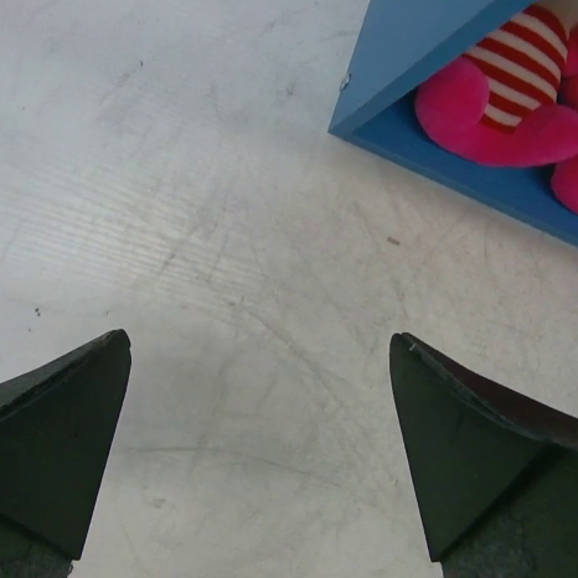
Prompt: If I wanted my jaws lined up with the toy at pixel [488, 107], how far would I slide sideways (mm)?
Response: Right: 128 mm

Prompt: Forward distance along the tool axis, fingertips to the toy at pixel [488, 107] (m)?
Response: About 0.187 m

